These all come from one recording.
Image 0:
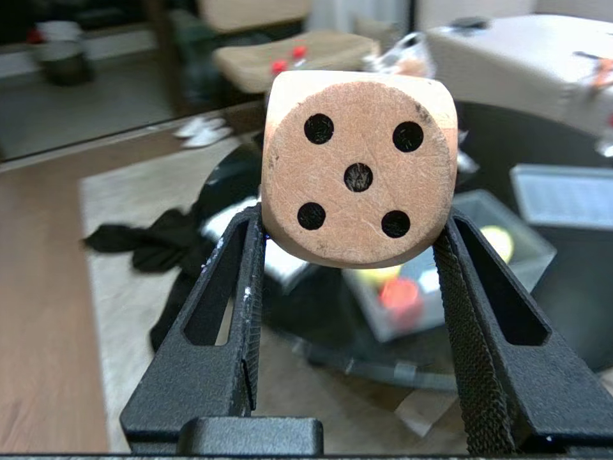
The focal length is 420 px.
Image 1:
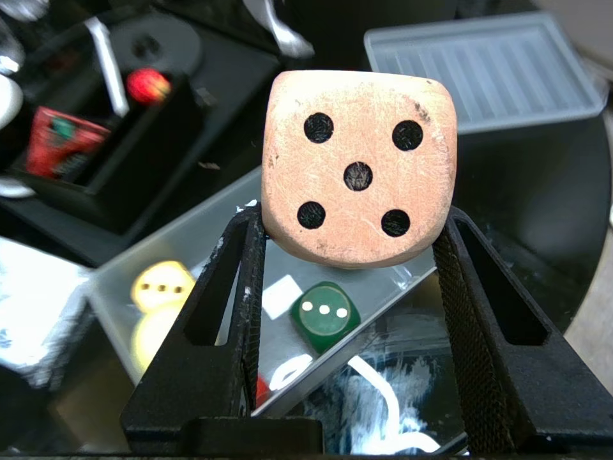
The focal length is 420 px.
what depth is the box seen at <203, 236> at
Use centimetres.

40 cm

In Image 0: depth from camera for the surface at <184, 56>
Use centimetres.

220 cm

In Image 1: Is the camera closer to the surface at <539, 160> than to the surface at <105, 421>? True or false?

False

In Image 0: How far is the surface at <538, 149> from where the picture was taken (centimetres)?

93 cm

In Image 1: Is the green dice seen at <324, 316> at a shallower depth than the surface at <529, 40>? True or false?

True

